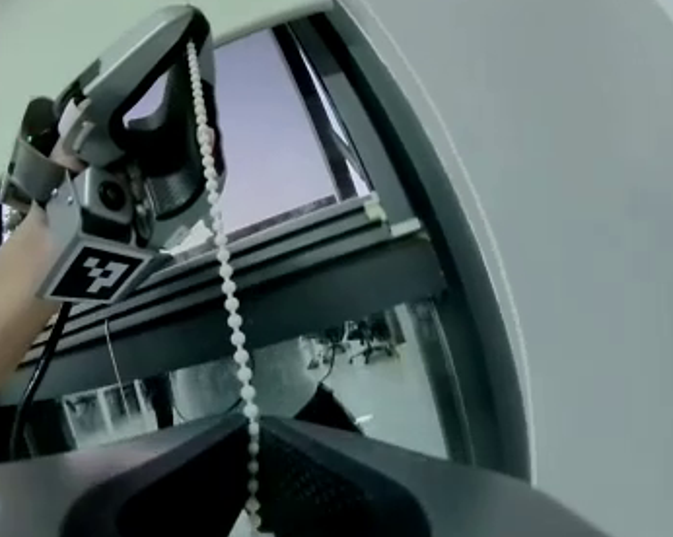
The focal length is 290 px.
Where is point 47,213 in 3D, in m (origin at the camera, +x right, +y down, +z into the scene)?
(-0.163, -0.035, 0.116)

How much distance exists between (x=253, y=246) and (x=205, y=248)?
0.069m

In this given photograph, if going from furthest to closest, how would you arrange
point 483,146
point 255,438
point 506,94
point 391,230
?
point 391,230 > point 483,146 > point 506,94 > point 255,438

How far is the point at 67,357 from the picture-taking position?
31.3cm

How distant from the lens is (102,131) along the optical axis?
0.420 ft

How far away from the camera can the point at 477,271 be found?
0.302m

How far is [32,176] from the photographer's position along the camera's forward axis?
0.348 ft

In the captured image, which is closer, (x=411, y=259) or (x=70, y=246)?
(x=70, y=246)

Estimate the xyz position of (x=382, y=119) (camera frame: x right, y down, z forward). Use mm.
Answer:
(60, -177, 342)

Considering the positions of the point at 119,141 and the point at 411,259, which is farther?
the point at 411,259

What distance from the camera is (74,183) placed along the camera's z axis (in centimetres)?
11.5

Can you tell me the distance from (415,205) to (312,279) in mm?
143

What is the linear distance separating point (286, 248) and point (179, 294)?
14.7 cm

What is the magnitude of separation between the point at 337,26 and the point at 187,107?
30.2cm

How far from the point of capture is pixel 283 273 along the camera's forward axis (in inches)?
12.93

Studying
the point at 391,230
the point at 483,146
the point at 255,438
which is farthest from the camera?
the point at 391,230

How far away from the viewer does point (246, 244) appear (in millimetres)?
340

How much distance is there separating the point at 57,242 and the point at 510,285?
34.6 cm

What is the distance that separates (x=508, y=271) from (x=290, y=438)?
25.3 cm

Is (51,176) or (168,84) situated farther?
(168,84)

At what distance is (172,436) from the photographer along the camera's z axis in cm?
7.2

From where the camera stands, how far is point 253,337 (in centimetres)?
33.0

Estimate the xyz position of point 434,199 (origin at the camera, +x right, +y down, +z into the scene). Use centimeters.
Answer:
(10.4, -7.1, 31.1)
